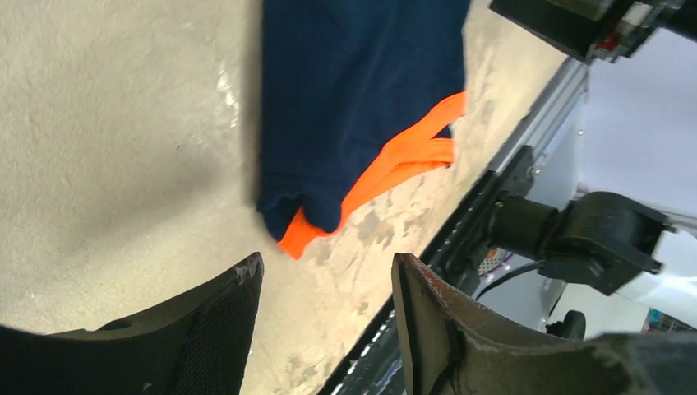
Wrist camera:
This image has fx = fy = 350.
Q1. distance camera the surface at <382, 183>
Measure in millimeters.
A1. 258 mm

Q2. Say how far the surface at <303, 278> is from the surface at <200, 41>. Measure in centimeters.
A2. 15.5 cm

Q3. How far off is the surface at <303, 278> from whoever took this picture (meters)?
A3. 0.243 m

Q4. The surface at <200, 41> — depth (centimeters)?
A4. 15.6 cm

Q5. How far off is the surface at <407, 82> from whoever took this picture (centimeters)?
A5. 24.3 cm

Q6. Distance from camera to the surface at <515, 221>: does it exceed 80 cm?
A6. no

